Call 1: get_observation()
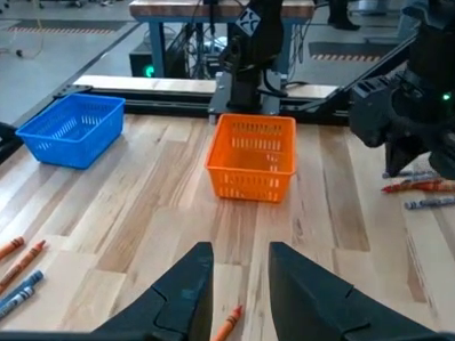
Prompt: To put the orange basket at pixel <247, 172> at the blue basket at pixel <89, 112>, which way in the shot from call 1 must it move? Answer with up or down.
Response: up

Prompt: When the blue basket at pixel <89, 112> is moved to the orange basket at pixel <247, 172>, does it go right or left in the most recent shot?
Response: right

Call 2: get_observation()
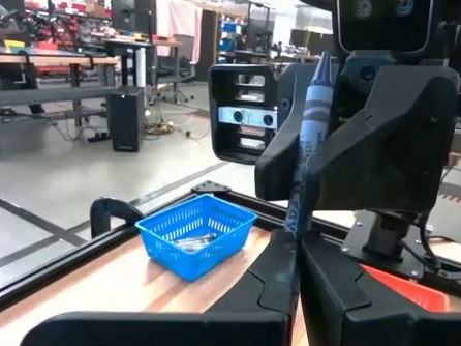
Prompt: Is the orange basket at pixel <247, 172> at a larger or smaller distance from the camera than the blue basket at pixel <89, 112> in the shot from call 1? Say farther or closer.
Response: closer

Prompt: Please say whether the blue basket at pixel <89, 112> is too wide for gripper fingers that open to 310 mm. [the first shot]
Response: no

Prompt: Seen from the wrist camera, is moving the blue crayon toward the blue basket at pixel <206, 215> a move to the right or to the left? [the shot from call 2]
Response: left

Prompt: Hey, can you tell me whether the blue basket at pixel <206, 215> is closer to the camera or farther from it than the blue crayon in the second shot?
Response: farther

